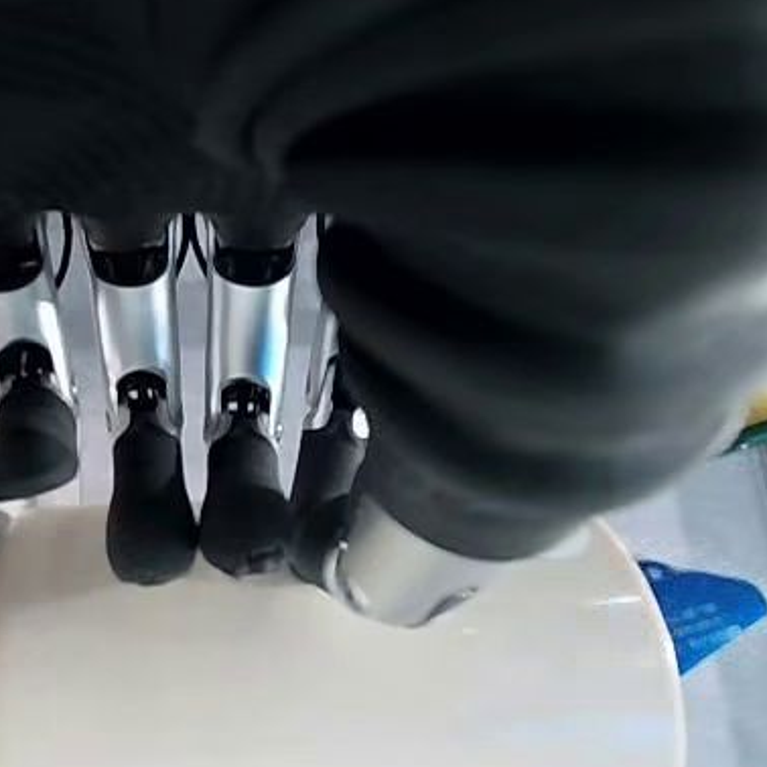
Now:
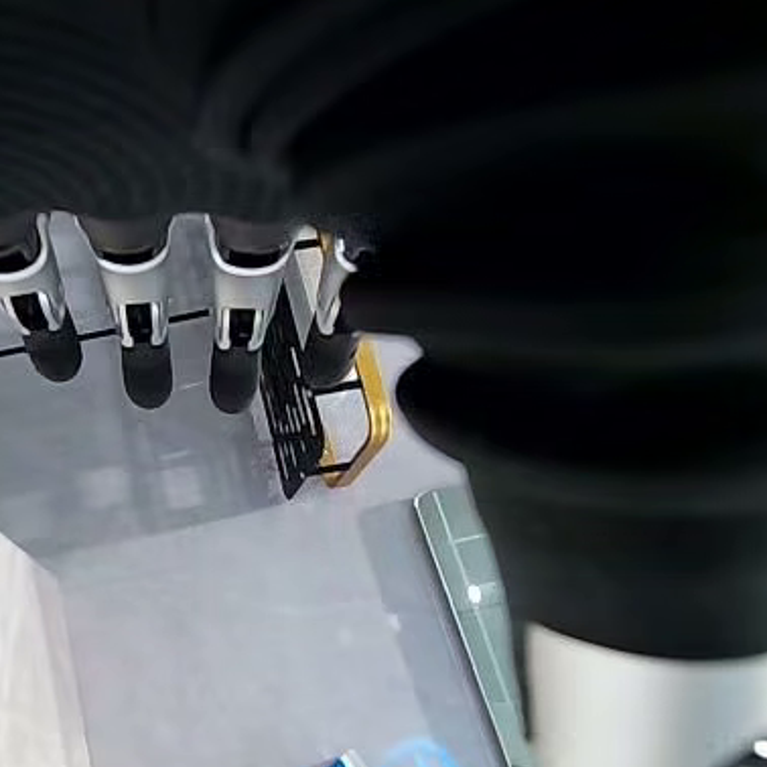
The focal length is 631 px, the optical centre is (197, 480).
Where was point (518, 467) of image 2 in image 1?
on the gripper
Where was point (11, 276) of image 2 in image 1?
moved
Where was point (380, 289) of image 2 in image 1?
on the gripper
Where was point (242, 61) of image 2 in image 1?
on the gripper
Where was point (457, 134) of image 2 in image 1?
on the gripper
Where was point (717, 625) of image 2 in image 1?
on the gripper
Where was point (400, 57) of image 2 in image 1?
on the gripper
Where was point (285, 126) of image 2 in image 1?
on the gripper
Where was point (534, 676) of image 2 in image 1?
on the gripper
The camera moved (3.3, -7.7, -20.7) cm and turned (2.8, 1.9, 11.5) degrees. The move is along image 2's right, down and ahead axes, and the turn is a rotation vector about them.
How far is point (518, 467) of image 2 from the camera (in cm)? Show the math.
In image 1: it moves with the camera, so can't triangulate
Depth: about 6.4 cm
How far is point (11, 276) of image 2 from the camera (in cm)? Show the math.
In image 1: it moved, so can't triangulate
Depth: about 13.1 cm
